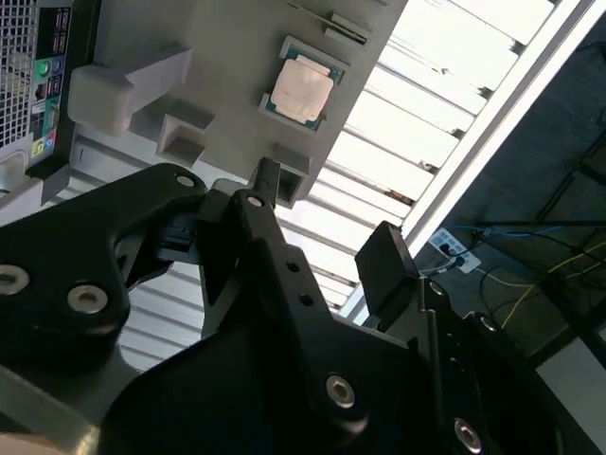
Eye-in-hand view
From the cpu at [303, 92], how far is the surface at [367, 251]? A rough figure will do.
20cm
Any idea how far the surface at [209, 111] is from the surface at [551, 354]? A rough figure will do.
185cm
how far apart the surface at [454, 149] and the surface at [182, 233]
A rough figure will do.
31cm
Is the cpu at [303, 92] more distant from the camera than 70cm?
Nope
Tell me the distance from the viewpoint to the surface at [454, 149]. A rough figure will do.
35cm
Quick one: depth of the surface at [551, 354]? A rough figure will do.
161cm
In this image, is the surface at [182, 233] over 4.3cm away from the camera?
Yep
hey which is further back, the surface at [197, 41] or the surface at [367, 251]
The surface at [197, 41]
